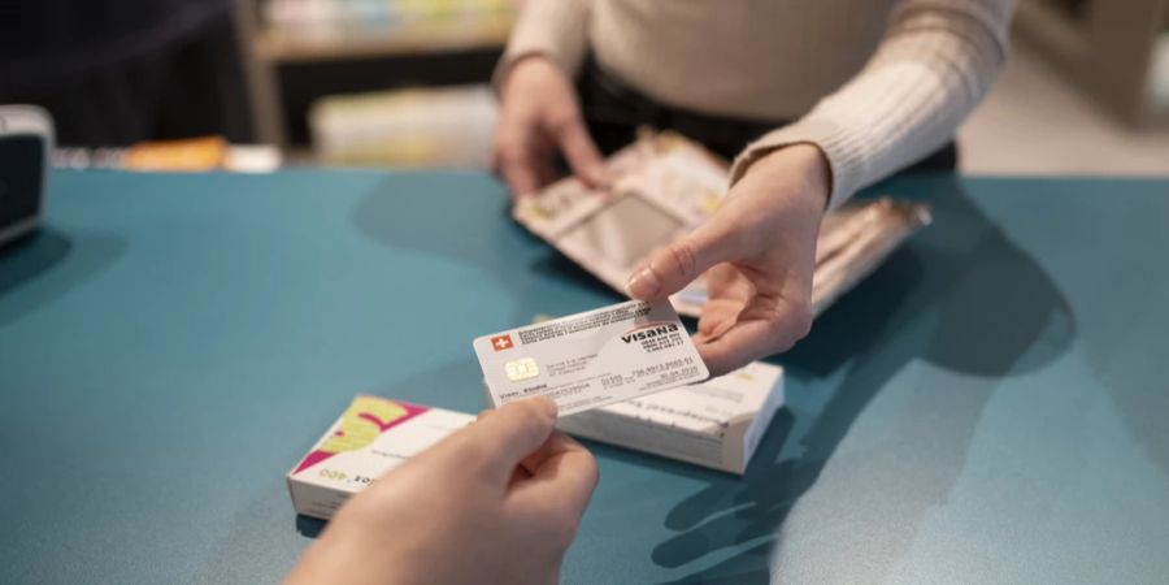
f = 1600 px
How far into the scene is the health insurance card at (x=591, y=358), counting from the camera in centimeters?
63.0
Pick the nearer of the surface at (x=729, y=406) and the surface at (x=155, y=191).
surface at (x=729, y=406)
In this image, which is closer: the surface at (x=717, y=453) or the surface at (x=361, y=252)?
surface at (x=717, y=453)
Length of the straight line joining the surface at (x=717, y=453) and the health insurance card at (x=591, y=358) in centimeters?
7.6
